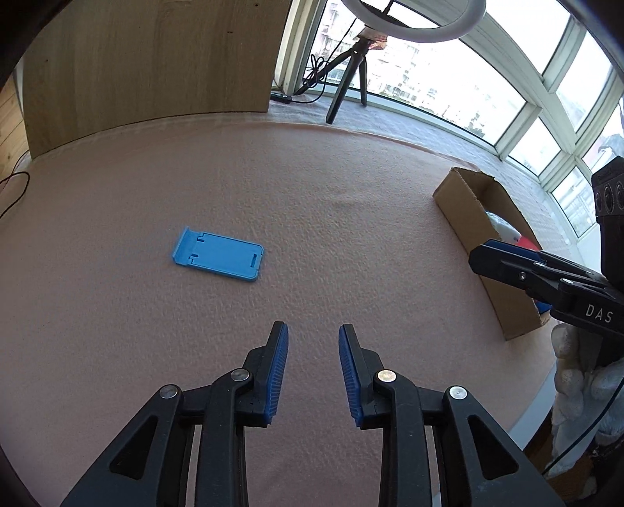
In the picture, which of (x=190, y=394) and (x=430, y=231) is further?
(x=430, y=231)

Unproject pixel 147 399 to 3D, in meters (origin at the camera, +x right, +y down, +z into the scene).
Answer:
(-0.125, 0.100, 0.128)

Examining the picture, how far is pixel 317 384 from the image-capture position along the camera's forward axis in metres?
0.170

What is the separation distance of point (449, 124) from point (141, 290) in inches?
35.50

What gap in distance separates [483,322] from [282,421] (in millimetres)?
261

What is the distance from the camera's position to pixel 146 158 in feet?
0.792

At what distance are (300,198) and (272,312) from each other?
13.6cm

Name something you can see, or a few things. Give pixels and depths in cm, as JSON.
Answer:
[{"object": "flat blue phone stand", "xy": [217, 259], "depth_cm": 19.7}, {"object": "pink mat", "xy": [312, 203], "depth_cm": 26.3}]

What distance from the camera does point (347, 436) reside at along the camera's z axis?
0.153 m

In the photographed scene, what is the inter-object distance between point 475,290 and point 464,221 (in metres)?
0.098

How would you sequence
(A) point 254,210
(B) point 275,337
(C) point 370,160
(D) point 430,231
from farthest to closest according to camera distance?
(C) point 370,160
(D) point 430,231
(A) point 254,210
(B) point 275,337

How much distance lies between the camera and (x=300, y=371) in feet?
0.567

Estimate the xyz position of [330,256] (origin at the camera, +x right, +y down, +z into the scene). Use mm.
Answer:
(17, -9, 233)

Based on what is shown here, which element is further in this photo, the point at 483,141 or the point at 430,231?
the point at 483,141

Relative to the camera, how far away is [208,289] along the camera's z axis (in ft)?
0.610

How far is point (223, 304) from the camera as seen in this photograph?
0.601 ft

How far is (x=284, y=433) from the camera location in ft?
0.476

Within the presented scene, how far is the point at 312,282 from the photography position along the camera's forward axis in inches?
8.43
